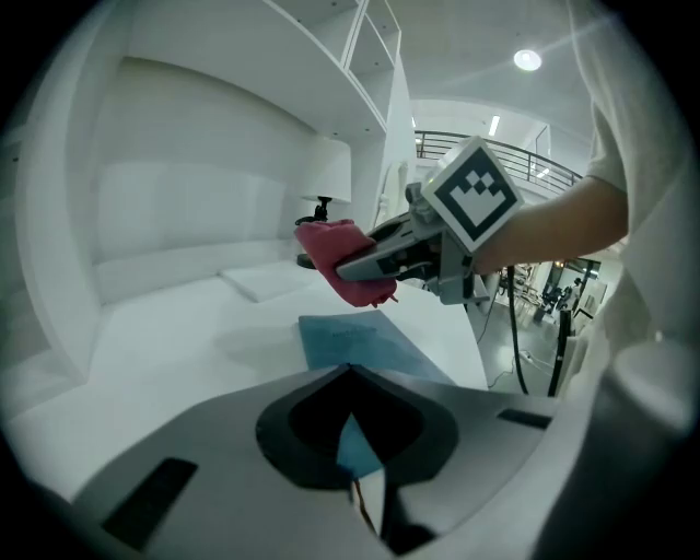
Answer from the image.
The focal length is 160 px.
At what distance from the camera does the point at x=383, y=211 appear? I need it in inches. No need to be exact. Maybe 44 inches.
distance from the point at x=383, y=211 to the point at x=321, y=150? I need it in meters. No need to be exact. roughly 0.82 meters
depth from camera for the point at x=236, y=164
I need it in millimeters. I'd say 326 millimeters.
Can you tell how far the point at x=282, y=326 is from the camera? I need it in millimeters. I'd say 235 millimeters.
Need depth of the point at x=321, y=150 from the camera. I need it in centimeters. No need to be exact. About 37 centimeters from the camera.
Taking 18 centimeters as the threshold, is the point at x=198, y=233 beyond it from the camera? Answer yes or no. Yes
